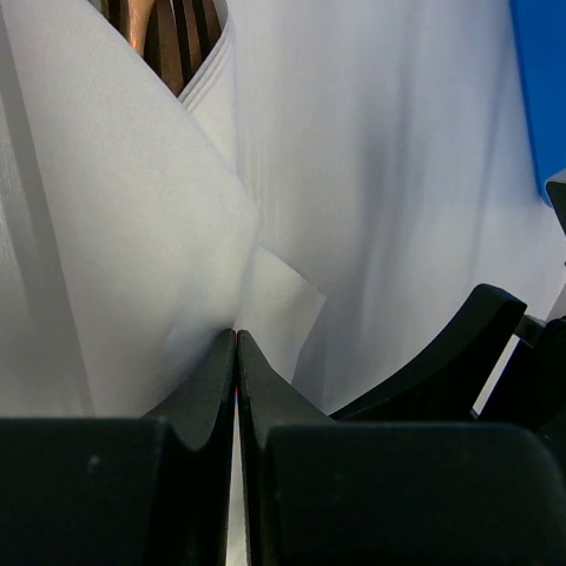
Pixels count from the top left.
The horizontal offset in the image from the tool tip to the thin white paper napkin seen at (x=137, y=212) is 2.4 cm left.
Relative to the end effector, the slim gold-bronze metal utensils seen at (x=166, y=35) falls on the left.
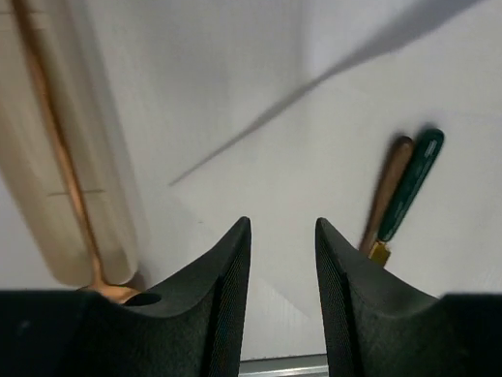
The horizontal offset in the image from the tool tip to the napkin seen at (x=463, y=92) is 10.0 cm right.
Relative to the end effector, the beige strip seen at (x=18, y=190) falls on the left.
